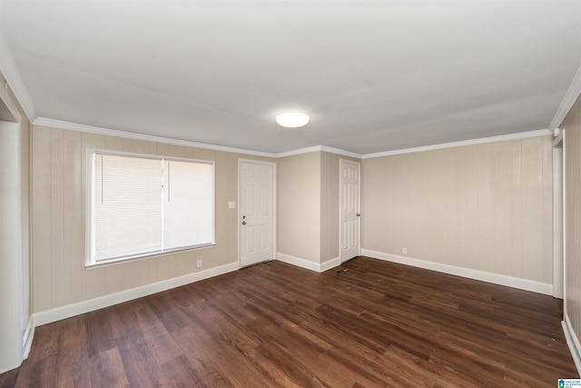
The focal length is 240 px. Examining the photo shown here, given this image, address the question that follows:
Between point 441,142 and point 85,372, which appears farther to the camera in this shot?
point 441,142

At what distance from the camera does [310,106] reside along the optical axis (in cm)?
241

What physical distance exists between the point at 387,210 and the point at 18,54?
5.35 meters

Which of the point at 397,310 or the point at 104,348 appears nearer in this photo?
the point at 104,348

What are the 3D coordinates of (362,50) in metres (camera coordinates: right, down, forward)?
(0.45, -0.90, 1.48)

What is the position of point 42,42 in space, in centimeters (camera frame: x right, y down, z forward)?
(-145, -88, 137)

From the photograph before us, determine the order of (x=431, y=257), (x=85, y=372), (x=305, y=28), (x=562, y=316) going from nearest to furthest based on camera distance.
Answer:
(x=305, y=28)
(x=85, y=372)
(x=562, y=316)
(x=431, y=257)

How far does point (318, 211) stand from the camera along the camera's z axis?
438 centimetres

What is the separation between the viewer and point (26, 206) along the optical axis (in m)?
2.44

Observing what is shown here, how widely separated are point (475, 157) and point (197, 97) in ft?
14.3

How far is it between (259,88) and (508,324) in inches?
142

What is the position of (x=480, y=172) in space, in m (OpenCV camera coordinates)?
(3.16, -0.36, 3.91)

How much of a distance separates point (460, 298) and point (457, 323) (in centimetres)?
79

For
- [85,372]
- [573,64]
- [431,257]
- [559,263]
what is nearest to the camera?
[573,64]

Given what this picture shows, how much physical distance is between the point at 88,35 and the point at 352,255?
5.15 m

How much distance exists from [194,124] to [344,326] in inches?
118

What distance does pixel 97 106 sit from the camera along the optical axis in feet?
7.80

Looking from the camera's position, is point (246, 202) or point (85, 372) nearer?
point (85, 372)

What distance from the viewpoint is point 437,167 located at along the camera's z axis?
4.38 meters

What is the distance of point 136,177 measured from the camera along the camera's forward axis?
11.2ft

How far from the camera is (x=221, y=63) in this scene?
1.61m

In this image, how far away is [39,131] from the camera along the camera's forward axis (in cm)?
272

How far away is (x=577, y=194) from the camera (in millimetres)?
2068
